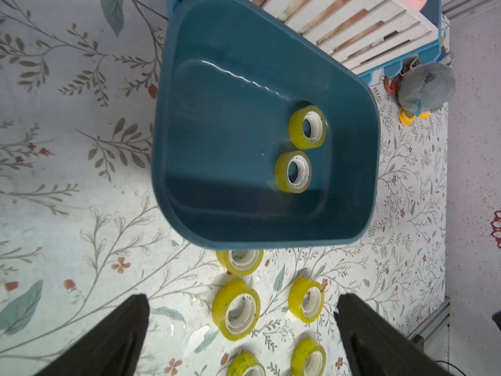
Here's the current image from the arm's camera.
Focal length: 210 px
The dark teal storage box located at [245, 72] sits 21.6 centimetres from the camera.
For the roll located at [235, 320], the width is 5.3 centimetres.
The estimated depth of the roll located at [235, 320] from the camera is 21.9 centimetres.
